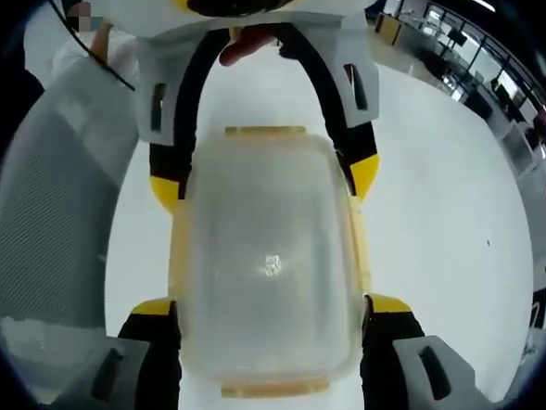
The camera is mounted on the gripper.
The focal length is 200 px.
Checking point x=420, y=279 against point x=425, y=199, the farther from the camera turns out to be point x=425, y=199.
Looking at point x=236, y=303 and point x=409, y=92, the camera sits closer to point x=236, y=303.
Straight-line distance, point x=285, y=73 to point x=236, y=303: three hundred sixty millimetres.
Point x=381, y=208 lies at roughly two hundred one millimetres from the camera.
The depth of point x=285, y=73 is three hundred millimetres.
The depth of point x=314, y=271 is one hundred fifty-nine millimetres.
